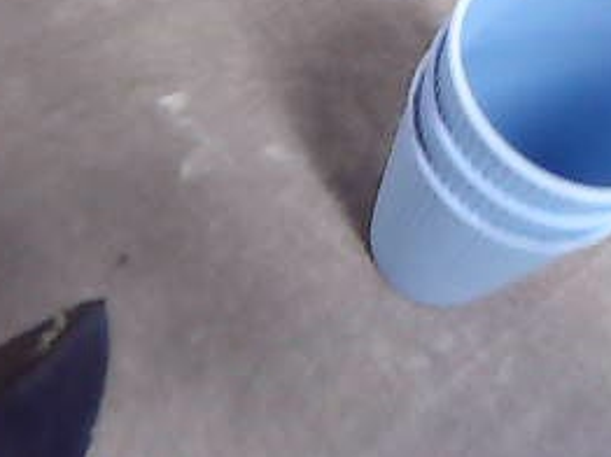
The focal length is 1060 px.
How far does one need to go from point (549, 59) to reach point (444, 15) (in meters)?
0.126

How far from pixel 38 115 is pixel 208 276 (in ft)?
0.296

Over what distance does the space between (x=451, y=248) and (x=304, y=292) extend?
0.273ft

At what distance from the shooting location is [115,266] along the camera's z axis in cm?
40.7

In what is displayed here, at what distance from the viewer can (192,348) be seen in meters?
0.400

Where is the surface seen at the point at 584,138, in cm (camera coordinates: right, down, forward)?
(9.9, -3.1, 36.8)

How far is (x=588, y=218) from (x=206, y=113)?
0.190m

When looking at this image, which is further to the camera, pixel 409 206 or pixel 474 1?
pixel 409 206

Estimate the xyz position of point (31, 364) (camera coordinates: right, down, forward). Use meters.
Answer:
(-0.024, 0.012, 0.102)

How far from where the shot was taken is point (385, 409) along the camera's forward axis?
1.328 feet

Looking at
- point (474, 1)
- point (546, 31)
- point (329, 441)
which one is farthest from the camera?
point (329, 441)

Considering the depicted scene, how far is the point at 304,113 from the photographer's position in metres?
0.445

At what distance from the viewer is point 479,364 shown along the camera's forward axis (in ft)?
1.372

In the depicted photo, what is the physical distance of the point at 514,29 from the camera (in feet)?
1.128

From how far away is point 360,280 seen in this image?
1.383 feet

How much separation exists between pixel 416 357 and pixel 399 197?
8.2 centimetres

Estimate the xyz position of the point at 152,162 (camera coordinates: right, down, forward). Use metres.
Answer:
(-0.058, -0.026, 0.424)

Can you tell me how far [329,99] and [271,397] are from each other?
12.8cm

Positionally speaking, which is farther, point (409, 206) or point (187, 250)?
point (187, 250)

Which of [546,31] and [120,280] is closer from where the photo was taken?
[546,31]

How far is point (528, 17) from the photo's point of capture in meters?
0.338

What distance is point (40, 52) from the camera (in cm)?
43.3

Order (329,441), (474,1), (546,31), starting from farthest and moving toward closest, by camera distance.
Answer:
1. (329,441)
2. (546,31)
3. (474,1)
